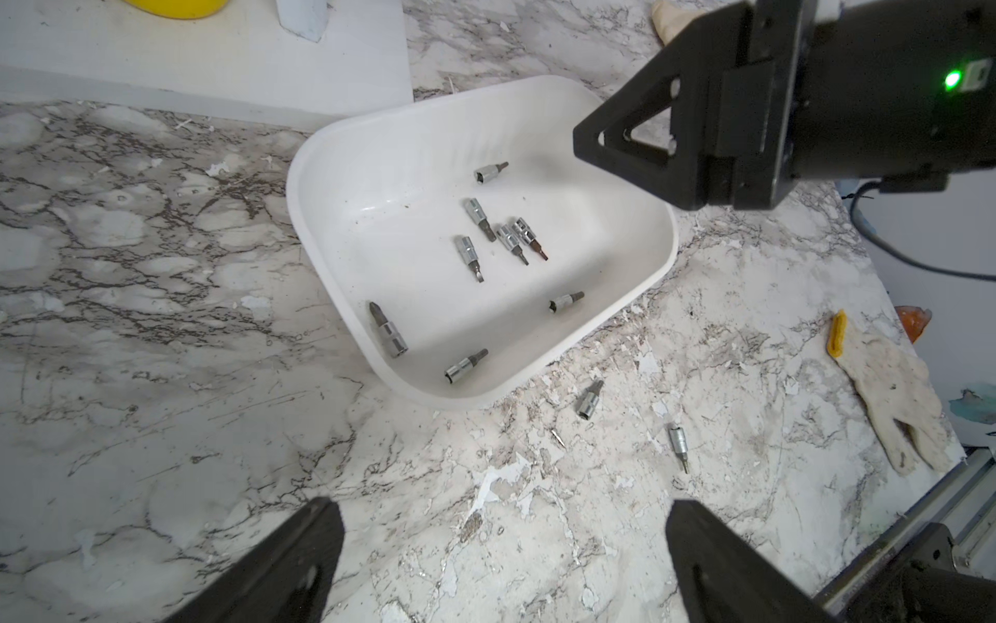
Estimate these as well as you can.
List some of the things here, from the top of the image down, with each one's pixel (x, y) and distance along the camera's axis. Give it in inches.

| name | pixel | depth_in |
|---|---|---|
| silver screwdriver bit socket | [472, 206] | 10.8 |
| silver screwdriver bit socket | [509, 238] | 11.0 |
| silver screwdriver bit socket | [466, 248] | 10.1 |
| white plastic tray | [447, 317] | 9.7 |
| silver screwdriver bit socket | [393, 341] | 8.6 |
| silver screwdriver bit socket | [591, 400] | 10.8 |
| white work glove | [904, 411] | 16.4 |
| silver screwdriver bit socket | [677, 435] | 11.2 |

